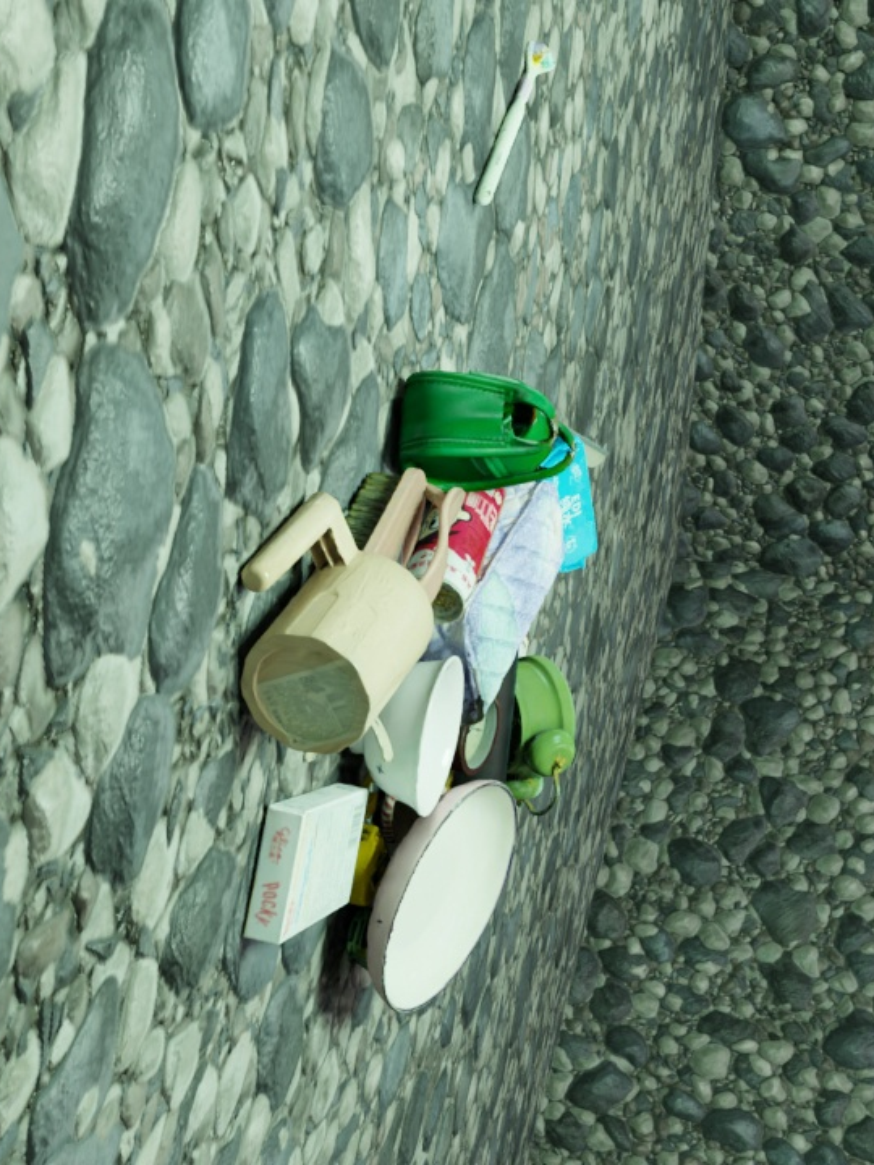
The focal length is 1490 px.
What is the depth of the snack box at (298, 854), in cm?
98.6
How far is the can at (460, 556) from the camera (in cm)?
113.3
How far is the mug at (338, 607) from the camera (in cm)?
85.9
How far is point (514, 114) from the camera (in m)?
1.19
